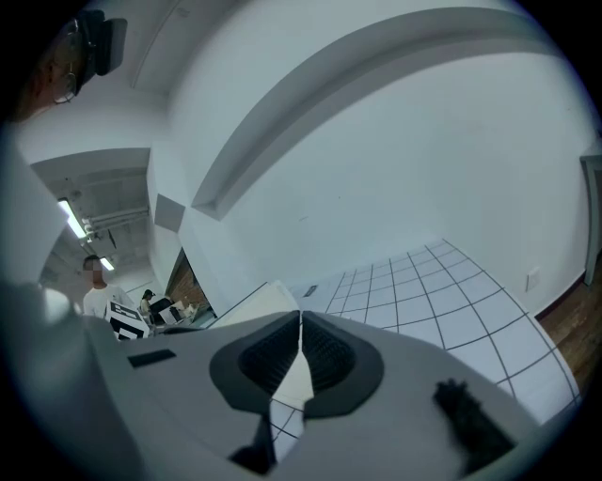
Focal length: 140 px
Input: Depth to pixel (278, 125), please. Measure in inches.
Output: Around 20.7 in.
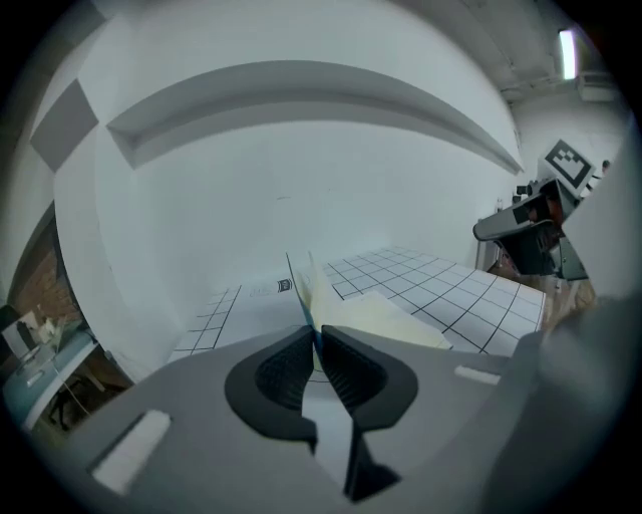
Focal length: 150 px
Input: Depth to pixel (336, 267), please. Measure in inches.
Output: Around 21.8 in.
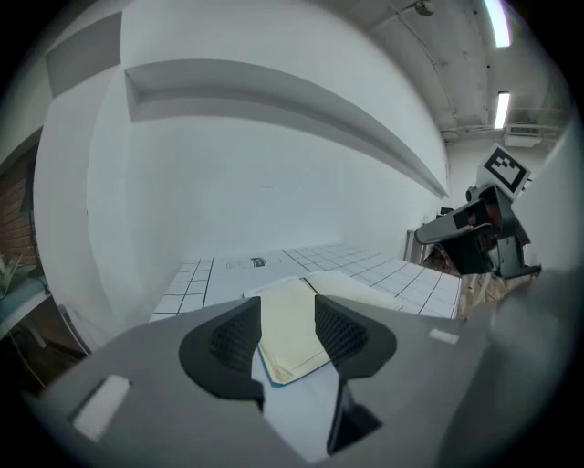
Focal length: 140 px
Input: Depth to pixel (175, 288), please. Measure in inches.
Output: Around 11.0 in.
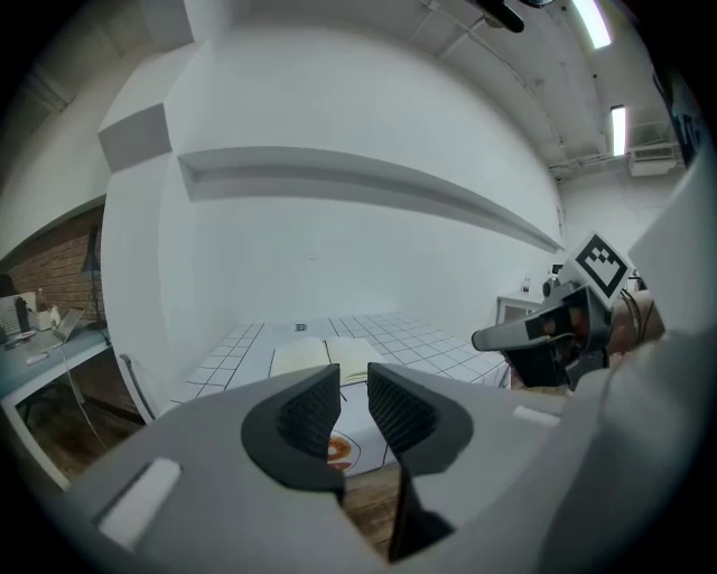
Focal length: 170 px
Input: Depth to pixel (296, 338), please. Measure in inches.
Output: Around 22.2 in.
